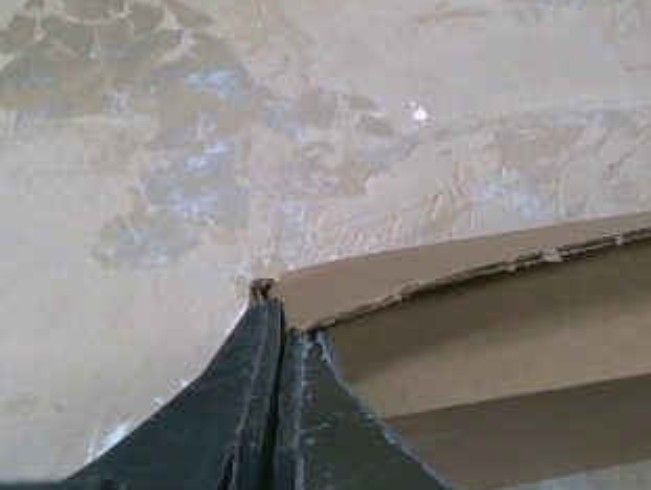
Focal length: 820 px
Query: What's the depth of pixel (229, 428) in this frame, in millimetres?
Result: 94 mm
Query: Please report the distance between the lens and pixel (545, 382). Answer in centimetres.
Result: 15.6 cm
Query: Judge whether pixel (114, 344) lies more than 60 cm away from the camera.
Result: no
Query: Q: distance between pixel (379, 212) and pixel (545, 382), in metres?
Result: 0.165 m
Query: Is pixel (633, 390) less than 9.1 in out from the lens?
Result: yes
